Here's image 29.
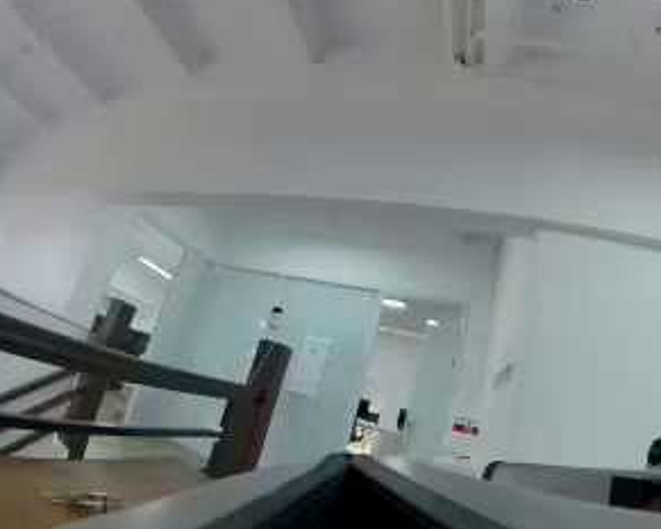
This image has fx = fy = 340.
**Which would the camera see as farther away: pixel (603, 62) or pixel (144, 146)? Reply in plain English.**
I'd go with pixel (144, 146).

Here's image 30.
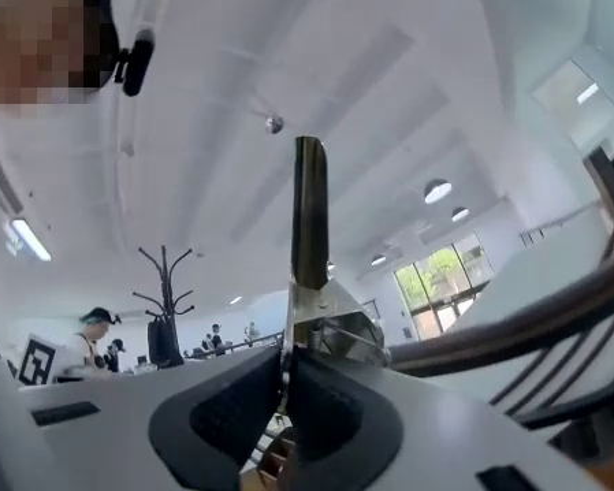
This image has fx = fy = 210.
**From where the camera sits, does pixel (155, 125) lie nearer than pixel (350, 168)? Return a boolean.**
true

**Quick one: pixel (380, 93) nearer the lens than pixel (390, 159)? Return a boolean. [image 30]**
true

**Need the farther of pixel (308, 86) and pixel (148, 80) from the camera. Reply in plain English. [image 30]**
My answer is pixel (308, 86).

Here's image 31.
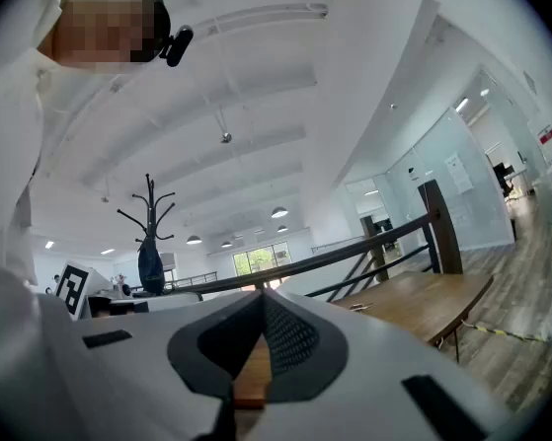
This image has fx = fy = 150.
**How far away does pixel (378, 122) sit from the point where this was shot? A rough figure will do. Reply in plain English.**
Its depth is about 1.4 m.

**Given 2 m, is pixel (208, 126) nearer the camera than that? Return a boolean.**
false

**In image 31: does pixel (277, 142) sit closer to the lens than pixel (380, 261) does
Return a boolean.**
false

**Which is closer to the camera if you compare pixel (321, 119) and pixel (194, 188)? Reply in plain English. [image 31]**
Pixel (321, 119).

